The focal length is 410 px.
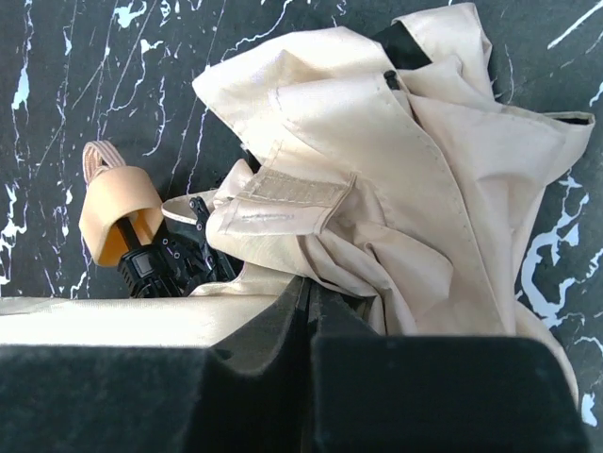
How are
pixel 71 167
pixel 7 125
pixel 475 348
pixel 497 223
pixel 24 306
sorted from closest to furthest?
pixel 475 348
pixel 497 223
pixel 24 306
pixel 71 167
pixel 7 125

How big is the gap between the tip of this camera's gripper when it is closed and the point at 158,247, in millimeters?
76

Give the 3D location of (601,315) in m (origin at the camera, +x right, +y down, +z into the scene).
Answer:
(0.093, 0.028, 0.118)

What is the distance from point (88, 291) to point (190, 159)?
12.2 centimetres

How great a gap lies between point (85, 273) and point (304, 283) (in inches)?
7.30

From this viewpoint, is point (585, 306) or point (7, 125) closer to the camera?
point (585, 306)

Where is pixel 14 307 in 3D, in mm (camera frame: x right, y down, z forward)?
(-99, 28, 148)

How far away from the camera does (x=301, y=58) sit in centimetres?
12.0

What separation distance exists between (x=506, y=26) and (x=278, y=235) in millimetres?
92

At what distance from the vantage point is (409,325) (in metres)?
0.11

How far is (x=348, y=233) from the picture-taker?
114 millimetres

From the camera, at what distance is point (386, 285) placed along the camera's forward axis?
0.11m

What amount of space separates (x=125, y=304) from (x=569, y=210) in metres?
0.15

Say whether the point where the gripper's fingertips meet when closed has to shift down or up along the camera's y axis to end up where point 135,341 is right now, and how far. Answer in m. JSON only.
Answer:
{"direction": "down", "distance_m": 0.019}

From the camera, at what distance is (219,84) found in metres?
0.13

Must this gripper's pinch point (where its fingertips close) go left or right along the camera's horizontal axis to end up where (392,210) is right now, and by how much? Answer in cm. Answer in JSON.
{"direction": "right", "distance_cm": 2.1}

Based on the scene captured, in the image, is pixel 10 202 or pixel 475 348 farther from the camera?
pixel 10 202

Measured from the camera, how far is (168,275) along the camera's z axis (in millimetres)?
180

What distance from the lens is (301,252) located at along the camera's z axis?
111 mm

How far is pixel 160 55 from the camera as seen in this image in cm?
19.1

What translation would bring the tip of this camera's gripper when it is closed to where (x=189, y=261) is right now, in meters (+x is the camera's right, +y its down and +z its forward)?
(-0.051, -0.004, 0.030)

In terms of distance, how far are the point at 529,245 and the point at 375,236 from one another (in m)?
0.06

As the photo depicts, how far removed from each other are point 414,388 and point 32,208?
0.986 ft

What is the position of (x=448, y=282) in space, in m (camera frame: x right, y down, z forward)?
(0.039, 0.015, 0.107)

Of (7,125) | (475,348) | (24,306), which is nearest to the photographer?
(475,348)

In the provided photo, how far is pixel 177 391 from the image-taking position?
0.104 ft

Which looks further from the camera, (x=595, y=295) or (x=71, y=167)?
(x=71, y=167)
